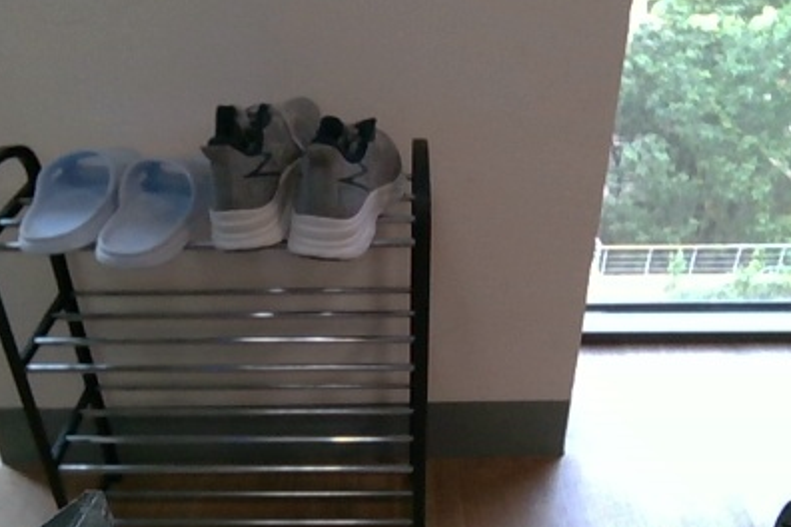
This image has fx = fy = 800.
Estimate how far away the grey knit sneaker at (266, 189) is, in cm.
84.6
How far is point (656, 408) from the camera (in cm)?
135.6
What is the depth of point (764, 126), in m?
1.338
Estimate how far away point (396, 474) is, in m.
1.161
